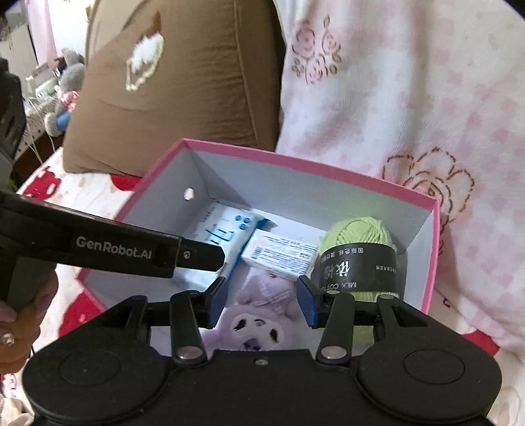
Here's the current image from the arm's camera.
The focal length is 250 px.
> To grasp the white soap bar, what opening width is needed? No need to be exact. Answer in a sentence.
I'd estimate 4 cm.
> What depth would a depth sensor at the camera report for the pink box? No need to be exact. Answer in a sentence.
It's about 22 cm away.
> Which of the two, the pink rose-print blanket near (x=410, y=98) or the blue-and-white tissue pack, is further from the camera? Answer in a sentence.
The blue-and-white tissue pack is the farther one.
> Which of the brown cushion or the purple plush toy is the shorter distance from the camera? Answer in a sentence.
It looks like the purple plush toy is nearer.
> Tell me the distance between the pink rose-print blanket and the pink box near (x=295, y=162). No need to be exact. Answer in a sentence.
I'd say 12 cm.
